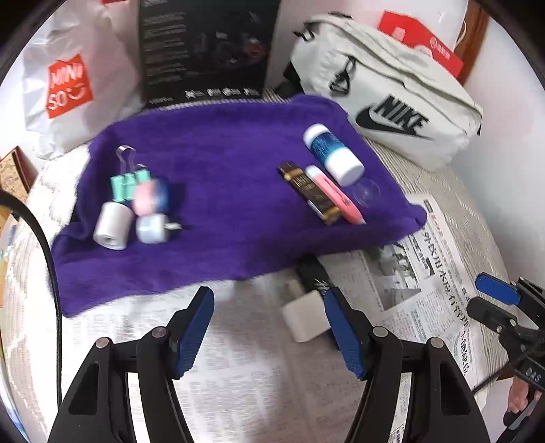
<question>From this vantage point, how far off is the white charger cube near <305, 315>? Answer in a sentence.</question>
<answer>The depth is 5.1 inches.</answer>
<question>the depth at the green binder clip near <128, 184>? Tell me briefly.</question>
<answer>Estimated at 6.6 inches.</answer>
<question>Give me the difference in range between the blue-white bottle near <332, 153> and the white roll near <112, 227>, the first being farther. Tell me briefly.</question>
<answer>Something like 2.8 inches.</answer>
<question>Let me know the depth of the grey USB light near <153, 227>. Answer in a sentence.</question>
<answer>I'd say 5.6 inches.</answer>
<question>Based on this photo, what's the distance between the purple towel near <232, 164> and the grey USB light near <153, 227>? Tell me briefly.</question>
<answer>About 4.4 inches.</answer>
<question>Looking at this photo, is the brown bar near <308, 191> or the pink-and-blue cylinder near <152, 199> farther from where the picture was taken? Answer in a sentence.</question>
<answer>I think the brown bar.</answer>
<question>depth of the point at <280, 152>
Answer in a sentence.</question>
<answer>I'd estimate 9.2 inches.</answer>
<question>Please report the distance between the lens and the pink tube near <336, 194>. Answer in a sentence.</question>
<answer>It's about 7.8 inches away.</answer>
